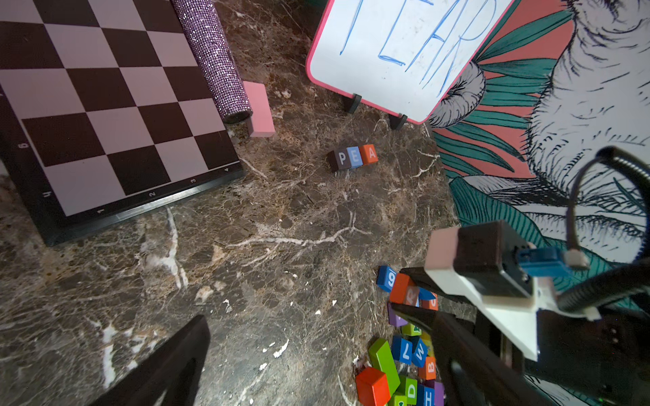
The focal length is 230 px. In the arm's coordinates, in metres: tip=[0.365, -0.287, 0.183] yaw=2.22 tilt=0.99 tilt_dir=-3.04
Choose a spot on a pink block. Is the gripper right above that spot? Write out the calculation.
Pink block: pixel (260, 121)
Where the gripper would land: (212, 300)
Gap right in the image: about 0.022 m
Gap up in the image: about 0.184 m
Image right, in the arm's axes = (cos(yaw), sin(yaw)) = (cos(2.22), sin(2.22)) = (-0.605, 0.797)
Image up, in the arm's axes = (-sin(yaw), cos(yaw)) = (-0.797, -0.605)
Move = gap right * image right + gap up * image up = 0.022 * (-0.605, 0.797) + 0.184 * (-0.797, -0.605) = (-0.160, -0.094) m
Target = tip + move = (0.365, -0.287) + (-0.160, -0.094) = (0.205, -0.381) m
Distance to move = sqrt((-0.160)^2 + (-0.094)^2) = 0.186 m
Lined up (within 0.02 m)? 0.186 >= 0.02, so no
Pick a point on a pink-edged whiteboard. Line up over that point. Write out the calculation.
Pink-edged whiteboard: pixel (391, 51)
Where the gripper would land: (212, 300)
Gap right in the image: about 0.189 m
Gap up in the image: about 0.334 m
Image right, in the arm's axes = (cos(yaw), sin(yaw)) = (cos(2.22), sin(2.22)) = (-0.605, 0.797)
Image up, in the arm's axes = (-sin(yaw), cos(yaw)) = (-0.797, -0.605)
Move = gap right * image right + gap up * image up = 0.189 * (-0.605, 0.797) + 0.334 * (-0.797, -0.605) = (-0.381, -0.051) m
Target = tip + move = (0.365, -0.287) + (-0.381, -0.051) = (-0.016, -0.338) m
Distance to move = sqrt((-0.381)^2 + (-0.051)^2) = 0.384 m
Lined up before the move (within 0.02 m)? 0.384 >= 0.02, so no
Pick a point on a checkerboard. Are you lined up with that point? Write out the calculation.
Checkerboard: pixel (113, 134)
Where the gripper would land: (212, 300)
Gap right in the image: about -0.096 m
Gap up in the image: about 0.115 m
Image right, in the arm's axes = (cos(yaw), sin(yaw)) = (cos(2.22), sin(2.22)) = (-0.605, 0.797)
Image up, in the arm's axes = (-sin(yaw), cos(yaw)) = (-0.797, -0.605)
Move = gap right * image right + gap up * image up = -0.096 * (-0.605, 0.797) + 0.115 * (-0.797, -0.605) = (-0.034, -0.146) m
Target = tip + move = (0.365, -0.287) + (-0.034, -0.146) = (0.331, -0.433) m
Distance to move = sqrt((-0.034)^2 + (-0.146)^2) = 0.150 m
Lined up (within 0.02 m)? 0.150 >= 0.02, so no
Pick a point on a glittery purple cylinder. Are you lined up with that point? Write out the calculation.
Glittery purple cylinder: pixel (220, 71)
Where the gripper would land: (212, 300)
Gap right in the image: about -0.033 m, after correcting for the viewing angle (in raw pixels, the point is right of the landing spot)
Gap up in the image: about 0.205 m
Image right, in the arm's axes = (cos(yaw), sin(yaw)) = (cos(2.22), sin(2.22)) = (-0.605, 0.797)
Image up, in the arm's axes = (-sin(yaw), cos(yaw)) = (-0.797, -0.605)
Move = gap right * image right + gap up * image up = -0.033 * (-0.605, 0.797) + 0.205 * (-0.797, -0.605) = (-0.143, -0.150) m
Target = tip + move = (0.365, -0.287) + (-0.143, -0.150) = (0.222, -0.437) m
Distance to move = sqrt((-0.143)^2 + (-0.150)^2) = 0.207 m
Lined up (within 0.02 m)? 0.207 >= 0.02, so no
